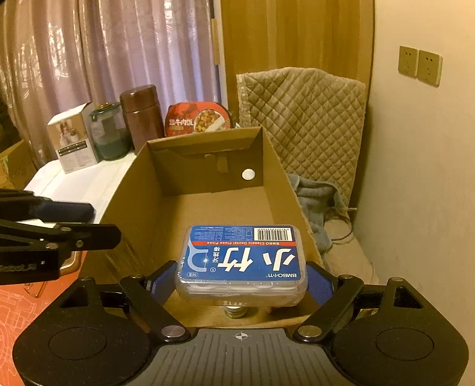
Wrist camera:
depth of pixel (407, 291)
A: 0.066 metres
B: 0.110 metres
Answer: A
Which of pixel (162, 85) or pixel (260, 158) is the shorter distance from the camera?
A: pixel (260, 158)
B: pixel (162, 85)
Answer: A
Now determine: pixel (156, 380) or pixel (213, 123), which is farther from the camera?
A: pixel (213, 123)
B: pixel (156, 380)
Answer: A
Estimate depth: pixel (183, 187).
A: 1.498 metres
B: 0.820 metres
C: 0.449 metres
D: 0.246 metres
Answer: C
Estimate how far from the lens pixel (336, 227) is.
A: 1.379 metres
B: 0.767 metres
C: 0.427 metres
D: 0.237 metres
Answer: B
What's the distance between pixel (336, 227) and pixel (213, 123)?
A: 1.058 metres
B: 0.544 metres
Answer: B
